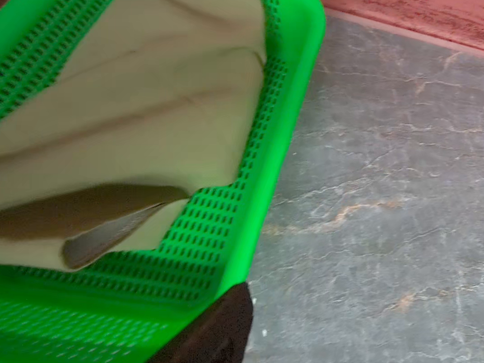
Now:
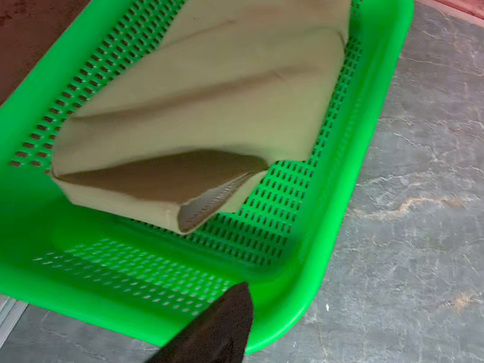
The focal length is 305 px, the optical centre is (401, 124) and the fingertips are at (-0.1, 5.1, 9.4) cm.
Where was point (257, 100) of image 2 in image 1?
[167, 127]
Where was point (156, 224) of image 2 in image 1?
[41, 264]
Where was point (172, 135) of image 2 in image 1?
[67, 173]
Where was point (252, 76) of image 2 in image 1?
[161, 105]
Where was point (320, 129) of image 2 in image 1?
[246, 151]
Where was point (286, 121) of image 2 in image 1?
[203, 146]
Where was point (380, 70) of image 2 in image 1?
[293, 83]
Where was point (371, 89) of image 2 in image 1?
[286, 103]
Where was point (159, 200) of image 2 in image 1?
[40, 238]
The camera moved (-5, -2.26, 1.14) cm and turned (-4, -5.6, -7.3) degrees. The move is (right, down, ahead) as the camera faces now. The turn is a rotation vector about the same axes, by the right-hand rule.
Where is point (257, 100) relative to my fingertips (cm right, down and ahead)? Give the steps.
Match in image 1: (167, 127)
Lens distortion: small
Without the rotation = (167, 127) rotated by (4, 5.6, 7.3) degrees = (213, 80)
Shift in x = 213 - 257 = -44 px
Pixels from centre = 213 - 401 = -188 px
Depth = (focal length × move right - pixels from centre × move ahead) / shift = (305 × (-5) - (-188) × 1.14) / (-44) = (-1525 - (-214.32)) / (-44) = -1310.68 / (-44) = 29.8 cm
Right of the camera = (x - centre x) × depth / focal length = (257 - 401) × 29.8 / 305 = -14.1 cm
Down from the camera = (y - centre y) × depth / focal length = (100 - 124) × 29.8 / 305 = -2.3 cm
From the fingertips = (right, down, depth) - fingertips = (-14.1, -2.3, 29.8) - (-0.1, 5.1, 9.4) = (-14.0, -7.4, 20.4) cm
Would closing now pinch that exact spot? no
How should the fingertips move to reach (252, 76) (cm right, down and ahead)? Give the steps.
Match in image 1: (161, 105)
Lens distortion: small
Without the rotation = (161, 105) rotated by (4, 5.6, 7.3) degrees = (209, 59)
Shift in x = 209 - 252 = -43 px
Pixels from centre = 209 - 401 = -192 px
Depth = (focal length × move right - pixels from centre × move ahead) / shift = (305 × (-5) - (-192) × 1.14) / (-43) = (-1525 - (-218.88)) / (-43) = -1306.12 / (-43) = 30.4 cm
Right of the camera ≈ -14.9 cm
Down from the camera ≈ -4.4 cm
From the fingertips = (right, down, depth) - fingertips = (-14.9, -4.4, 30.4) - (-0.1, 5.1, 9.4) = (-14.8, -9.5, 21.0) cm
Would closing now pinch that exact spot? no
